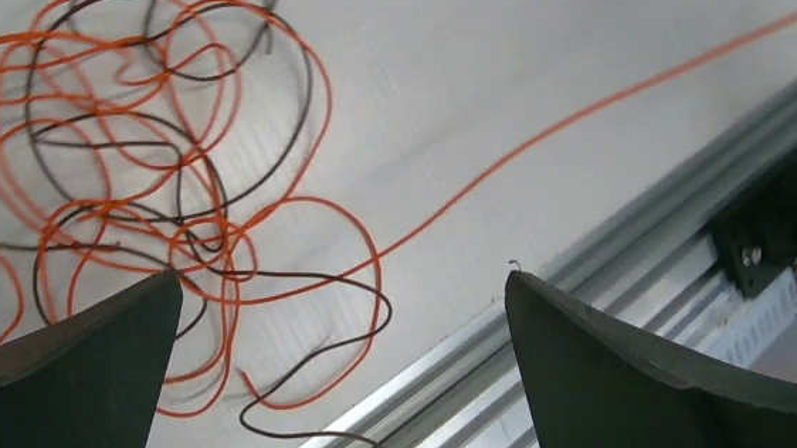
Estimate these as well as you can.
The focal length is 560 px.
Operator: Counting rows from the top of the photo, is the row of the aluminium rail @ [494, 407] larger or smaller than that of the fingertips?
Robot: The row number is larger for the aluminium rail @ [494, 407].
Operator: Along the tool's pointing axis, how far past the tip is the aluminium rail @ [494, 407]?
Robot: 3.7 centimeters ahead.
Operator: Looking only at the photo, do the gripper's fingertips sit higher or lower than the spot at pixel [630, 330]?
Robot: In the photo, the gripper's fingertips appear higher than the spot at pixel [630, 330].
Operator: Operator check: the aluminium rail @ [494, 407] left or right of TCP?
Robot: That's right.
